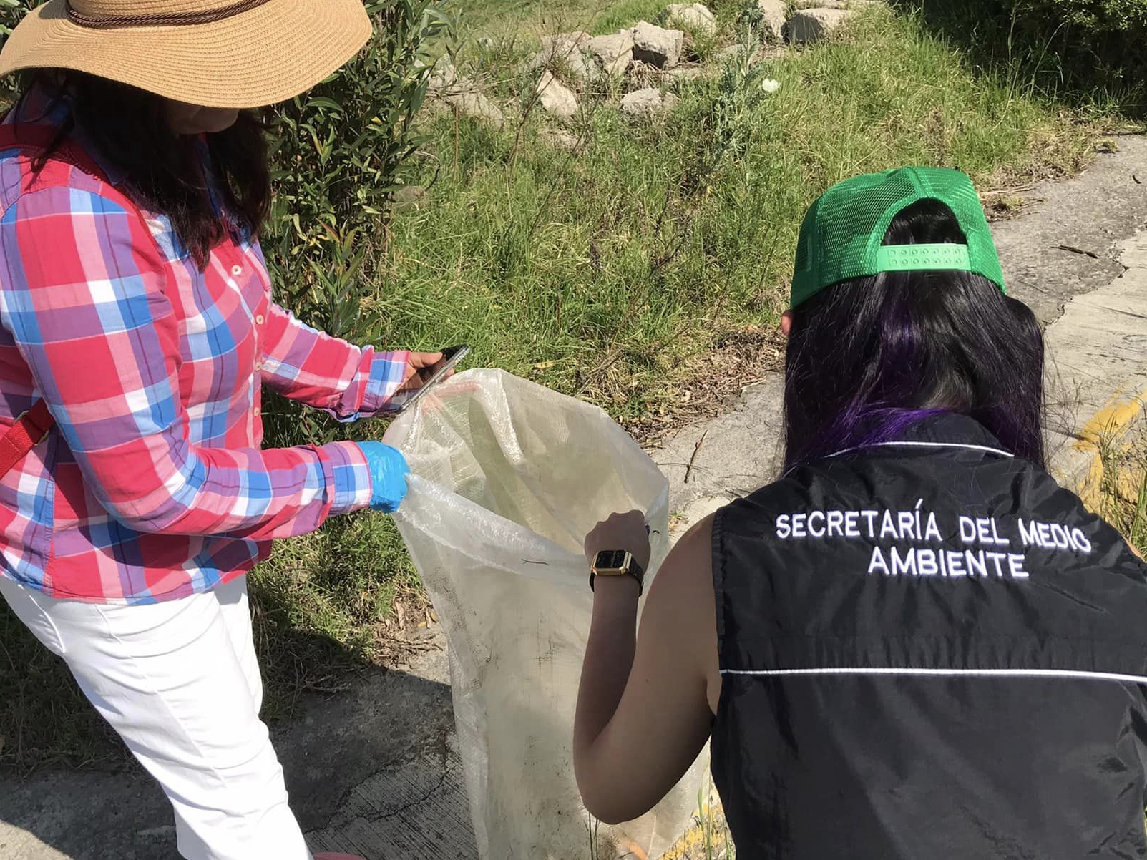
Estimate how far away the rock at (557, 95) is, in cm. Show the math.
Edges: (537, 81), (576, 114)
True size ≈ 26.6 cm
Size in pixels = √((576 - 537)² + (114 - 81)²) = 51 px
Focal length ≈ 1050 px
Depth = focal length × true size / size in pixels = 1050 × 26.6 / 51 = 547.6 cm
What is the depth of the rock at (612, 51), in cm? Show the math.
Edges: (584, 50), (633, 50)
True size ≈ 28.7 cm
Size in pixels = 633 - 584 = 49 px
Depth = focal length × true size / size in pixels = 1050 × 28.7 / 49 = 615.0 cm
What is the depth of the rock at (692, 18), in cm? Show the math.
Edges: (662, 11), (717, 29)
True size ≈ 37.6 cm
Size in pixels = √((717 - 662)² + (29 - 11)²) = 58 px
Depth = focal length × true size / size in pixels = 1050 × 37.6 / 58 = 680.7 cm
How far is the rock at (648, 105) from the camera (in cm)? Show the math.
Edges: (621, 111), (675, 96)
True size ≈ 28.7 cm
Size in pixels = √((675 - 621)² + (111 - 96)²) = 56 px
Depth = focal length × true size / size in pixels = 1050 × 28.7 / 56 = 538.1 cm
